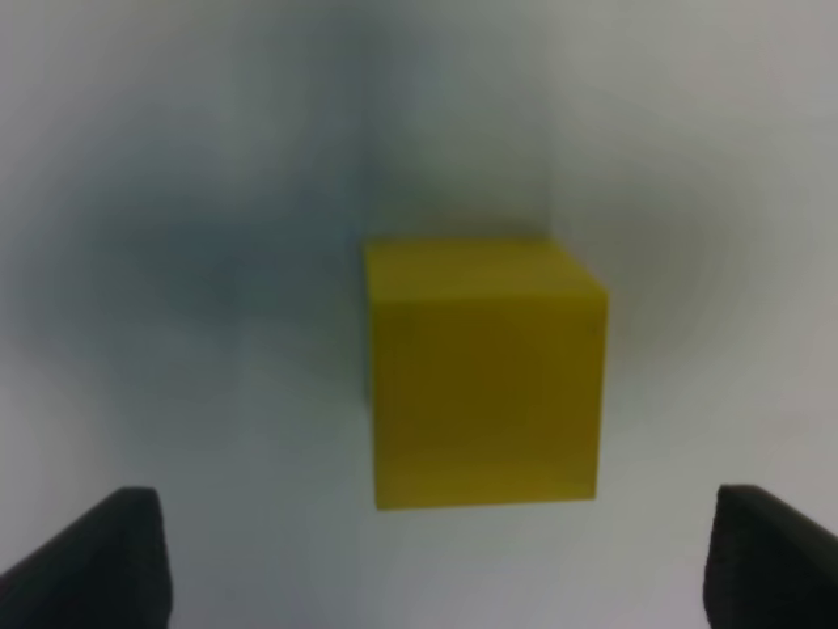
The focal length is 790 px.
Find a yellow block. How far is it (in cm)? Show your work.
Location: (487, 328)
Opposite edges: (372, 376), (602, 365)
Span in pixels = sqrt((602 - 372)**2 + (376 - 365)**2) = 230 px
True span ~ 4.2 cm
Depth = focal length * true span / span in pixels = 790 * 4.2 / 230 = 14.4 cm
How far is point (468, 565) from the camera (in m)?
0.208
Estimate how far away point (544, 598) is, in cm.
21.3
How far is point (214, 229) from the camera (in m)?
0.177
